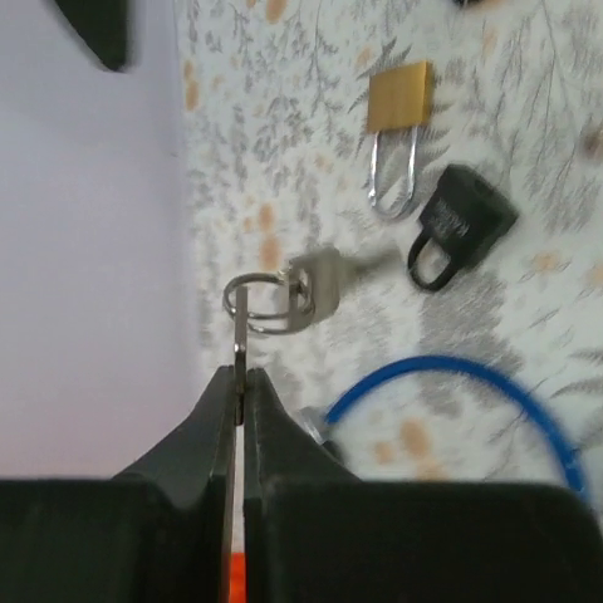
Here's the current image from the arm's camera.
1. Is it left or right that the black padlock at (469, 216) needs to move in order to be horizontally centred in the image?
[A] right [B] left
[B]
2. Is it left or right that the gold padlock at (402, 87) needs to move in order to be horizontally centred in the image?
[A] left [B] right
[A]
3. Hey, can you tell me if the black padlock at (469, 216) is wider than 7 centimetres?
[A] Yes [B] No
[B]
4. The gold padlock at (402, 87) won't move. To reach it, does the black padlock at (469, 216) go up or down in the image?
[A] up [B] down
[A]
